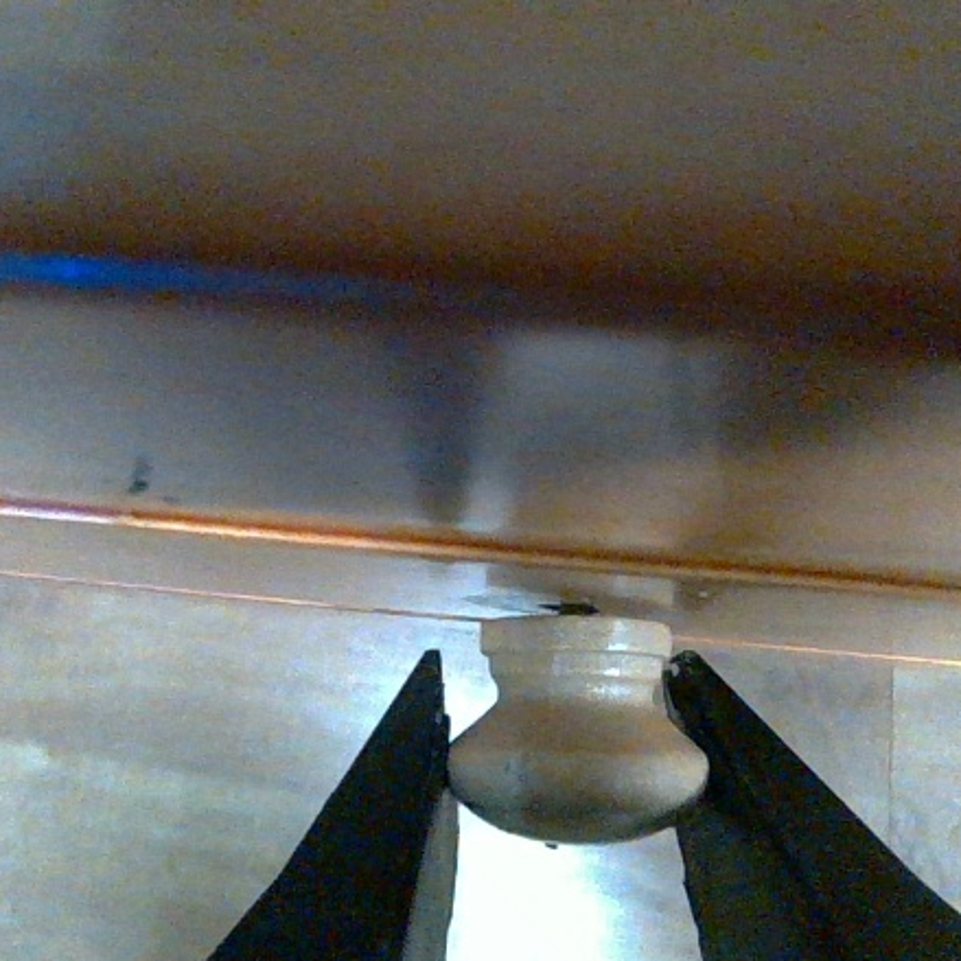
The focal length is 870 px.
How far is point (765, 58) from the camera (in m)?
0.036
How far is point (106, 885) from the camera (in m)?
0.443
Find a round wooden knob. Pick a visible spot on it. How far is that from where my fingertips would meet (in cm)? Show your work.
Where the fingertips would meet: at (537, 679), depth: about 10.0 cm
Round wooden knob: at (579, 727), depth: about 8.0 cm
Ahead = object depth - fingertip depth = 8.0 - 10.0 = -2.0 cm
Right of the fingertips: about 0.2 cm
Down from the fingertips: about 0.0 cm
Straight-line distance = sqrt(ahead^2 + right^2 + down^2) = sqrt((-2.0)^2 + 0.2^2 + 0.0^2) = 2.0 cm
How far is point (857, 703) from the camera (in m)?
0.406
